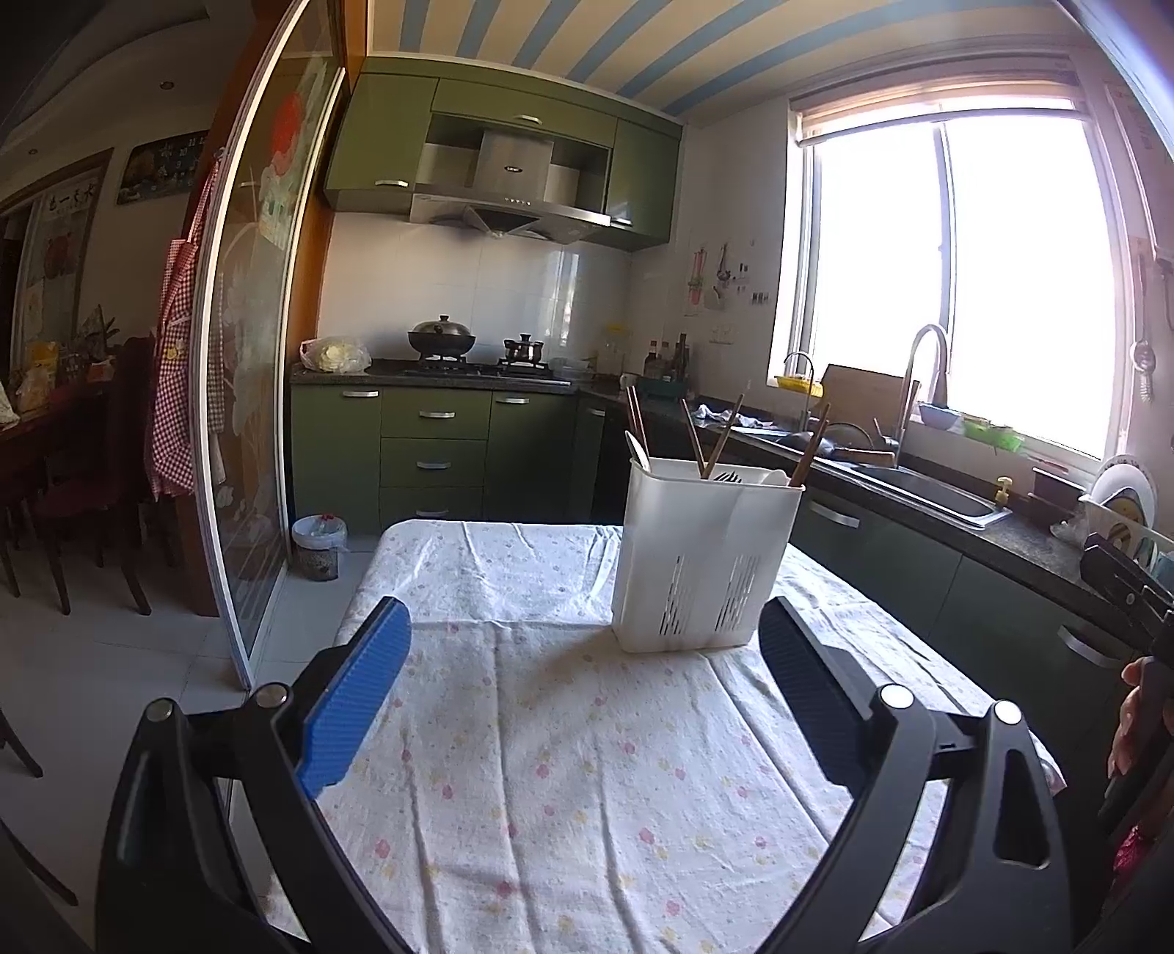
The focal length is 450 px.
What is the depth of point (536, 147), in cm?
179.8
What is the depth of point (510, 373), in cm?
213.5
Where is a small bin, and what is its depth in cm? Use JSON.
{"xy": [703, 548], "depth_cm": 34.2}
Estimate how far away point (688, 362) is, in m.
2.163
